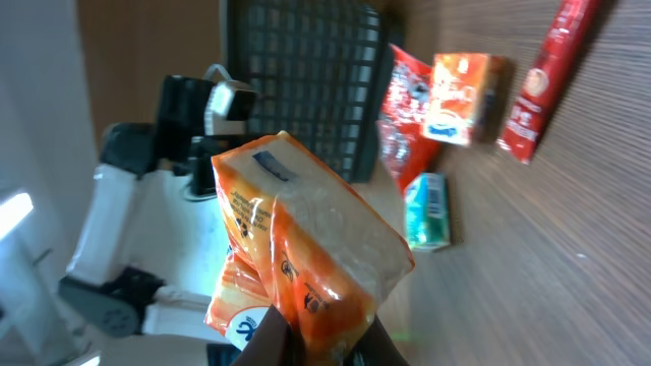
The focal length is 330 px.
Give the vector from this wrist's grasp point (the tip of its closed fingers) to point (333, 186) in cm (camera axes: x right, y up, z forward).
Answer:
(0.3, 3.4, -1.1)

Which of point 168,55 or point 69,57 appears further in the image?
point 69,57

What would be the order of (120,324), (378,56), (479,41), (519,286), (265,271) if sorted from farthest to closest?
1. (378,56)
2. (120,324)
3. (479,41)
4. (519,286)
5. (265,271)

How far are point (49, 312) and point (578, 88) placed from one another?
3264 millimetres

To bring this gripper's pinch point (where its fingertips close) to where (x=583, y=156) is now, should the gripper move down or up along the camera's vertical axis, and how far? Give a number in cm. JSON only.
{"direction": "up", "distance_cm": 5.0}

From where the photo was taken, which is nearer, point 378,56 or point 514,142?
point 514,142

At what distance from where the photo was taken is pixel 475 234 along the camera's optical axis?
0.28 metres

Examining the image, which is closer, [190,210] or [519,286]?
[519,286]

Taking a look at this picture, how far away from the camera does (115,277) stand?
0.48 metres

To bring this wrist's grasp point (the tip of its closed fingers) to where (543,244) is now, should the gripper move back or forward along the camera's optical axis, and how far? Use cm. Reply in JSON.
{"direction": "forward", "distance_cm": 11.0}

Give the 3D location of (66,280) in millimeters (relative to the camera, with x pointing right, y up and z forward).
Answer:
(-356, -136, 455)

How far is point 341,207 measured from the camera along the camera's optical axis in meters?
0.08

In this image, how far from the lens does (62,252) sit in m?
2.60

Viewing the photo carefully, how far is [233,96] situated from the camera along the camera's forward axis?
1.254 feet

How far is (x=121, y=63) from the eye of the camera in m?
0.85

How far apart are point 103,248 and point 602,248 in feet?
1.76

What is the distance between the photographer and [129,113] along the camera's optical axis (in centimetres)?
90.4

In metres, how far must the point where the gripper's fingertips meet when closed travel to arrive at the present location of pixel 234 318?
0.03

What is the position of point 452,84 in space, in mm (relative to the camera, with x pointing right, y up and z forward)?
(108, 81, 274)

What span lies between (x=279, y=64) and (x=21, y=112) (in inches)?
103.26

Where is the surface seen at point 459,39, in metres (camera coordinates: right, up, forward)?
(0.142, 0.149, 0.341)

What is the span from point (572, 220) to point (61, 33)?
2794 mm

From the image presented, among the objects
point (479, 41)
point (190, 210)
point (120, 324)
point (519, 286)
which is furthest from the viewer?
point (190, 210)

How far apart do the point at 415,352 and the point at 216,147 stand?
1.068 ft

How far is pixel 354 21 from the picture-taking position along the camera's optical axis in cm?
51.9

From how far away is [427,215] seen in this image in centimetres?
32.6
